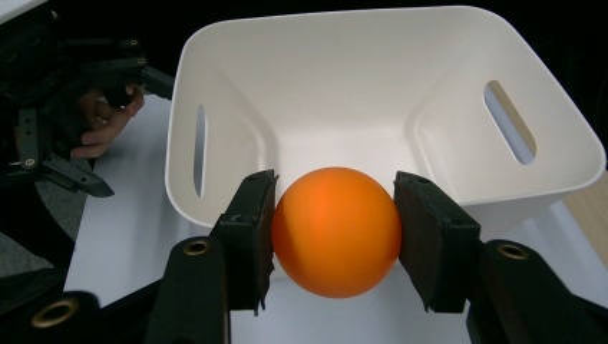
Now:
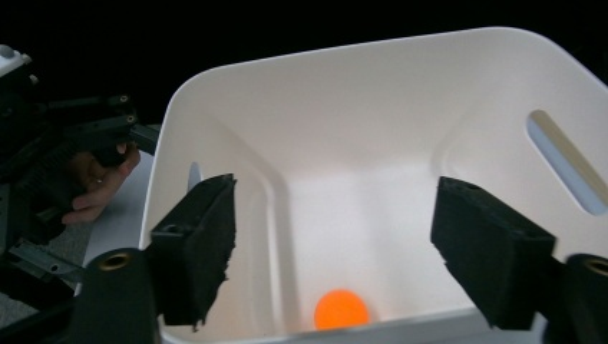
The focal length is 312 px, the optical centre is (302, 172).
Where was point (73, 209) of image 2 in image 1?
[82, 144]
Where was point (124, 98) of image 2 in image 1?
[133, 42]
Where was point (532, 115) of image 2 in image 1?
[489, 84]
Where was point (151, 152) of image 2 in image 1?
[162, 95]
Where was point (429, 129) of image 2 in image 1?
[405, 95]
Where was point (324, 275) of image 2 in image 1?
hidden
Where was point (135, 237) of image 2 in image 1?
[136, 178]
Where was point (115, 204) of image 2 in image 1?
[115, 147]
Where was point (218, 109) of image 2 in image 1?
[223, 61]
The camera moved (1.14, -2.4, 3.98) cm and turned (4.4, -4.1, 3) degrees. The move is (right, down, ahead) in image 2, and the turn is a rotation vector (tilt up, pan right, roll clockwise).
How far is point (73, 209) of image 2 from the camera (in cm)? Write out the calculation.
In image 1: (82, 144)
Lens distortion: small
Corrected for the turn = (82, 144) rotated by (-4.4, 4.1, -3) degrees = (114, 179)
Disparity in x = 114 - 73 = 41 px
Pixels from centre = 114 - 302 = -188 px
Depth = (focal length * move right - pixels from centre * move ahead) / disparity = (312 * 1.14 - (-188) * 3.98) / 41 = (355.68 - (-748.24)) / 41 = 1103.92 / 41 = 26.9 cm
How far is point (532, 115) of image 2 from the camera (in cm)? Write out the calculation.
In image 1: (489, 84)
Lens distortion: small
Corrected for the turn = (489, 84) rotated by (-4.4, 4.1, -3) degrees = (512, 96)
Disparity in x = 512 - 532 = -20 px
Pixels from centre = 512 - 302 = 210 px
Depth = (focal length * move right - pixels from centre * move ahead) / disparity = (312 * 1.14 - 210 * 3.98) / (-20) = (355.68 - 835.8) / (-20) = -480.12 / (-20) = 24.0 cm
